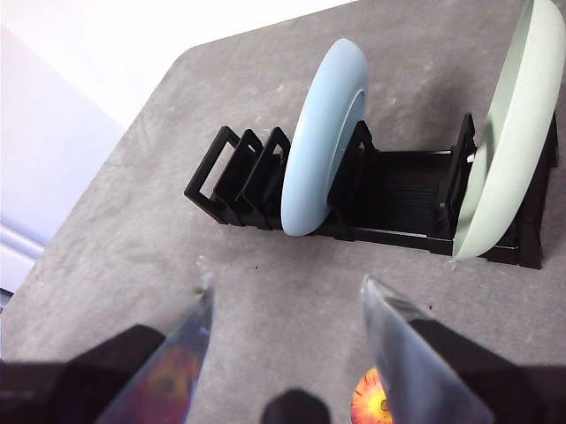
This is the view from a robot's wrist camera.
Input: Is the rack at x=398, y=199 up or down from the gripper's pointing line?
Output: down
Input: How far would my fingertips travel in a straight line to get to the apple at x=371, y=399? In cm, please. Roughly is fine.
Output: 20cm
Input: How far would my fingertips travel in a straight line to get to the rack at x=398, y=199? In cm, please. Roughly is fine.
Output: 33cm
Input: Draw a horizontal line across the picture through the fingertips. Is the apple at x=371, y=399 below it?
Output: yes
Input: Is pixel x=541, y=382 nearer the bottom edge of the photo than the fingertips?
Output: yes
